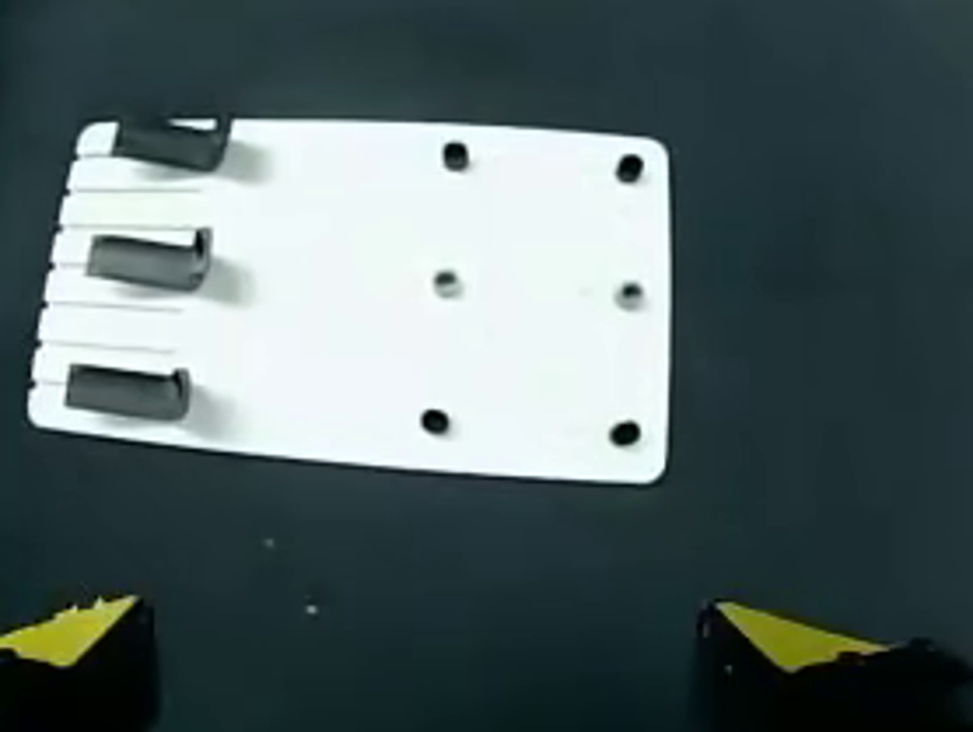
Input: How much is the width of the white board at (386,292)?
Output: approximately 158 millimetres
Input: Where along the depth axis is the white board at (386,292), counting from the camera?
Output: approximately 326 millimetres
